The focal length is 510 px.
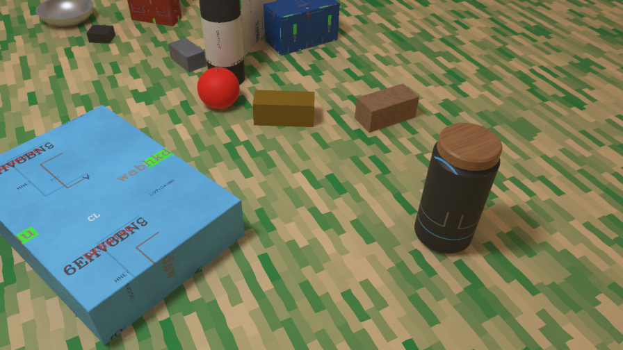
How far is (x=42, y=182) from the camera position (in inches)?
22.92

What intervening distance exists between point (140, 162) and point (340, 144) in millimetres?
279

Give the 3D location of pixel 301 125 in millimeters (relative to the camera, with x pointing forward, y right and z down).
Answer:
(767, -15, -74)

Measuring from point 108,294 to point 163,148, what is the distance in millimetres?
210

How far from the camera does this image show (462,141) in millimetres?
520

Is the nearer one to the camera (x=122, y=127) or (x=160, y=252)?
(x=160, y=252)

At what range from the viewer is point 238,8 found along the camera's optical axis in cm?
76.7

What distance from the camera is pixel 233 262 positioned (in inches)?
22.92

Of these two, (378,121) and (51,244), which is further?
(378,121)

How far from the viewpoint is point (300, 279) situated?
567 mm

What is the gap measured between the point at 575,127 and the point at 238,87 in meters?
0.520

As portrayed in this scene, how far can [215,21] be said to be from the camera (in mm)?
760

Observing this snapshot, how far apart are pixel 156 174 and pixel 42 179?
12.8cm

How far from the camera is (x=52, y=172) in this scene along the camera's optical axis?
59.4 centimetres

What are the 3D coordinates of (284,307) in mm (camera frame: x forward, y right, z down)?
(541, -29, 140)

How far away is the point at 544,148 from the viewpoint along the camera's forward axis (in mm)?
746

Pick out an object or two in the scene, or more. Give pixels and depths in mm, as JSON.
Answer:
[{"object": "block", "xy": [101, 34], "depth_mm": 923}, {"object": "box", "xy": [111, 217], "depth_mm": 546}, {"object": "jar", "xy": [457, 186], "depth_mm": 522}]

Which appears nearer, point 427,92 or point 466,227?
point 466,227
